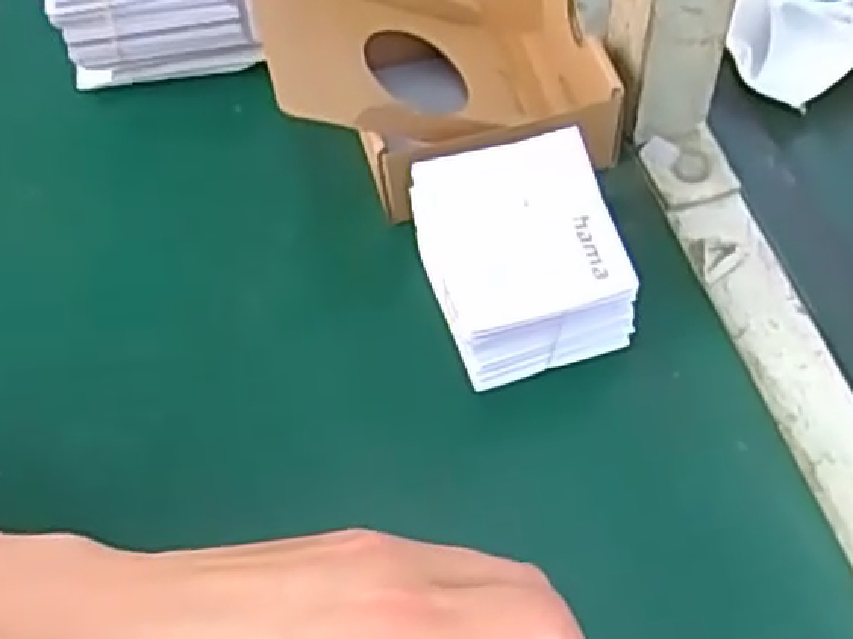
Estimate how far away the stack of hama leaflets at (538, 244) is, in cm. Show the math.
Edge pixels: (493, 145), (561, 368)
Physical size ≈ 9.7 cm
Apparent size = √((561 − 493)² + (368 − 145)²) = 233 px
Focal length ≈ 1050 px
Depth = focal length × physical size / apparent size = 1050 × 9.7 / 233 = 43.7 cm
